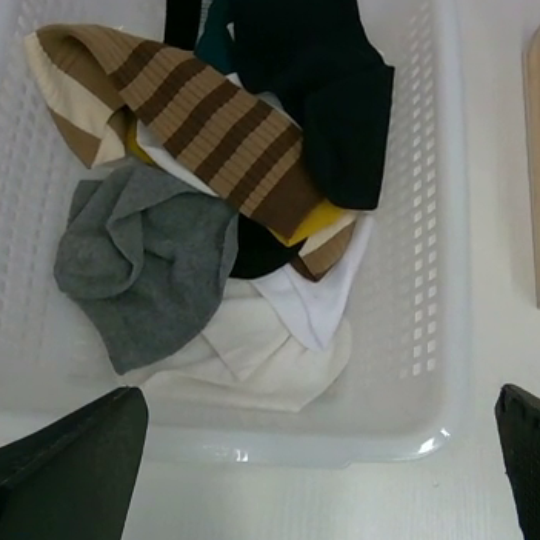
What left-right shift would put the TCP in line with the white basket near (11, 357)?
Left by 16.6 cm

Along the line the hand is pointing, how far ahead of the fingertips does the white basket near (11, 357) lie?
~11.3 cm

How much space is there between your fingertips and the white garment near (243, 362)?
~22.9 cm

